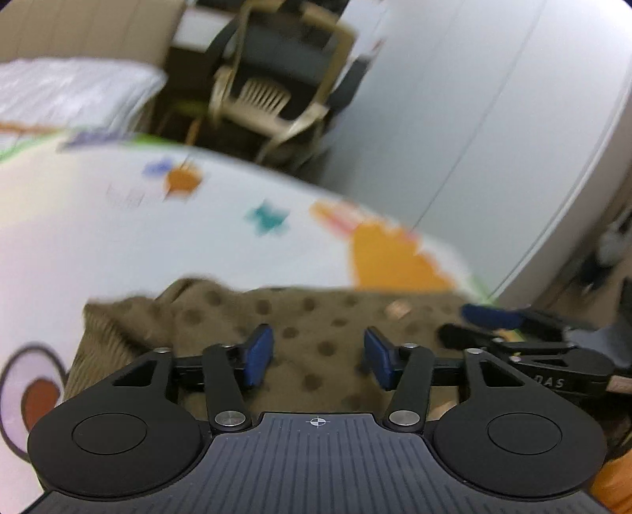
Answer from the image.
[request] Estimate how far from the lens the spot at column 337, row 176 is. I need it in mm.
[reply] Somewhere near 1404 millimetres.
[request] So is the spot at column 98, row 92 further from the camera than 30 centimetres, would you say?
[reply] yes
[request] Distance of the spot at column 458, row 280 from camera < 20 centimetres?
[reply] no
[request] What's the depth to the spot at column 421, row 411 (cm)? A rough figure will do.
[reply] That's 6 centimetres.
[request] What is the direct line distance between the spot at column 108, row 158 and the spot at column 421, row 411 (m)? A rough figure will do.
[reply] About 0.35 metres, straight-line.
